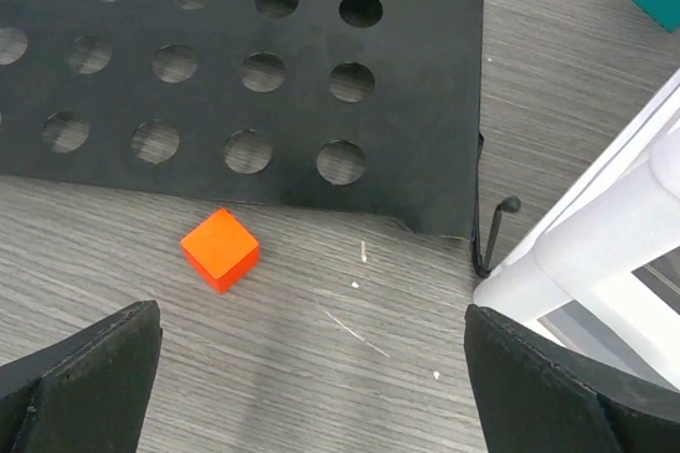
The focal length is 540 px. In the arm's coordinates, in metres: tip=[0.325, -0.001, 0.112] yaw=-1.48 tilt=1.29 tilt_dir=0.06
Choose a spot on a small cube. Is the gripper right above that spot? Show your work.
Small cube: pixel (220, 246)
Where the gripper would land: (292, 384)
Error right in the picture ≈ -0.034 m
Error up in the picture ≈ 0.055 m
Picture right, in the arm's axes = (cos(yaw), sin(yaw)) = (cos(-1.48), sin(-1.48)) = (0.091, -0.996)
Picture up, in the arm's axes = (-sin(yaw), cos(yaw)) = (0.996, 0.091)
Move = error right × picture right + error up × picture up = -0.034 × (0.091, -0.996) + 0.055 × (0.996, 0.091) = (0.052, 0.039) m
New position = tip + move = (0.325, -0.001) + (0.052, 0.039) = (0.377, 0.038) m
Distance to move = √(0.052² + 0.039²) = 0.065 m
Lined up (within 0.02 m)? 0.065 ≥ 0.02, so no
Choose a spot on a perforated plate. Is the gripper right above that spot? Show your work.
Perforated plate: pixel (241, 78)
Where the gripper would land: (292, 384)
Error right in the picture ≈ -0.031 m
Error up in the picture ≈ 0.153 m
Picture right, in the arm's axes = (cos(yaw), sin(yaw)) = (cos(-1.48), sin(-1.48)) = (0.091, -0.996)
Picture up, in the arm's axes = (-sin(yaw), cos(yaw)) = (0.996, 0.091)
Move = error right × picture right + error up × picture up = -0.031 × (0.091, -0.996) + 0.153 × (0.996, 0.091) = (0.150, 0.045) m
New position = tip + move = (0.325, -0.001) + (0.150, 0.045) = (0.475, 0.044) m
Distance to move = √(0.150² + 0.045²) = 0.157 m
Lined up (within 0.02 m)? 0.157 ≥ 0.02, so no
